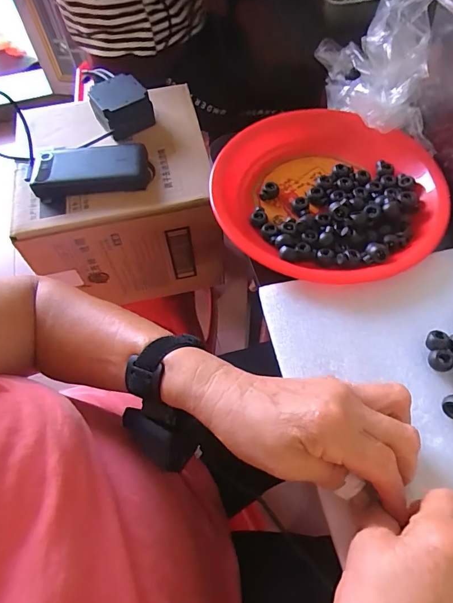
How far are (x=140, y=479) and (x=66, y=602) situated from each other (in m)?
0.119

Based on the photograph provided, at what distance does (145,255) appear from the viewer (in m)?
0.589

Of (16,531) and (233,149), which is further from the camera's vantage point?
(233,149)

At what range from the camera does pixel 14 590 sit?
191 millimetres

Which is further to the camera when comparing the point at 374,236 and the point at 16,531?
the point at 374,236

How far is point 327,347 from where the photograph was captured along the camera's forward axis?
0.323 m

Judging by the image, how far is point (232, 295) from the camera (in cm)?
116.1

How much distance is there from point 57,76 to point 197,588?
166.1 cm

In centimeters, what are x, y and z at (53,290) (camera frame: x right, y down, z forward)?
(-16.2, -1.1, 35.8)

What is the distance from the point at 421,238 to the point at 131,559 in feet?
1.157

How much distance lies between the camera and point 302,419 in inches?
9.12

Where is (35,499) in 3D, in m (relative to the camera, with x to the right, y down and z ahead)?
(-0.111, 0.115, 0.222)

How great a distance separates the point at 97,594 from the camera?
0.713 ft

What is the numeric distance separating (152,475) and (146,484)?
1.3 cm

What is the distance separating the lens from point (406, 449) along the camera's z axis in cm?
24.6

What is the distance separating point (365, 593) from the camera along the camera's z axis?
0.617 ft

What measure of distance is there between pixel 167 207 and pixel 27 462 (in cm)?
36.4

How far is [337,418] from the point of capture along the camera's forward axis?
230mm

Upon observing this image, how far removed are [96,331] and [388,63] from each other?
0.391 meters

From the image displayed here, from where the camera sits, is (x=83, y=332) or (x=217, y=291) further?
(x=217, y=291)

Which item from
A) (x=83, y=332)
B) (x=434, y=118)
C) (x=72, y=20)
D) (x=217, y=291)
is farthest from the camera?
(x=217, y=291)

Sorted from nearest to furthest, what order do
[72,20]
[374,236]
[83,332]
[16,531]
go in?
1. [16,531]
2. [83,332]
3. [374,236]
4. [72,20]

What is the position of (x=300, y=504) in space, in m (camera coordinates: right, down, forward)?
(0.111, 0.303, 0.583)
